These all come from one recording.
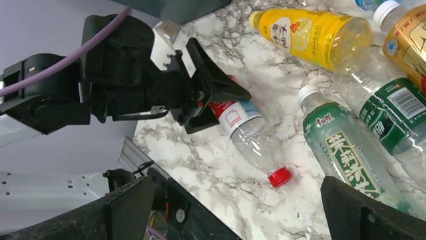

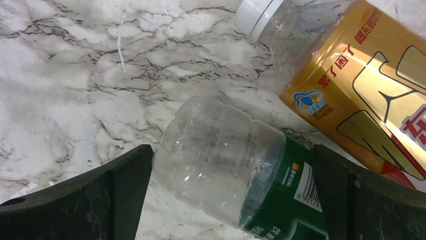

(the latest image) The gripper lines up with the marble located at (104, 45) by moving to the left.
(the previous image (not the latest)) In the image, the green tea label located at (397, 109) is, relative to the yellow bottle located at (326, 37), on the right.
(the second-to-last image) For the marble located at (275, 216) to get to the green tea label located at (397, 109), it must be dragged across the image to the right.
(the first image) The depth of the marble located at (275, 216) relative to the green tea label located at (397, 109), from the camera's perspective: farther.
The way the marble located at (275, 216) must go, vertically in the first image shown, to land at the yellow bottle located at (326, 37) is up.
